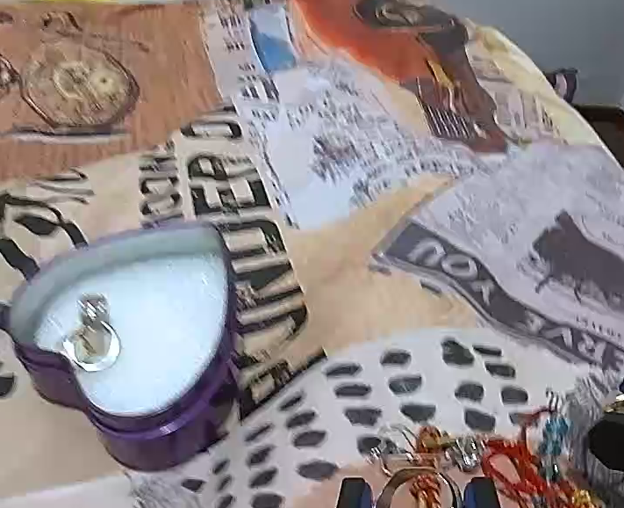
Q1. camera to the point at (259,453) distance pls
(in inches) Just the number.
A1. 6

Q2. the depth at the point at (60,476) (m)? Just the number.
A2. 0.18

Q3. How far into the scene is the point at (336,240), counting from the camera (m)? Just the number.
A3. 0.27

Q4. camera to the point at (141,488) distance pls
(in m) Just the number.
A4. 0.18

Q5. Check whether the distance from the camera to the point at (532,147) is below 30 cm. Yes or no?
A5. no

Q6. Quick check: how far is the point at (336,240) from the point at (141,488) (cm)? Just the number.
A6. 15

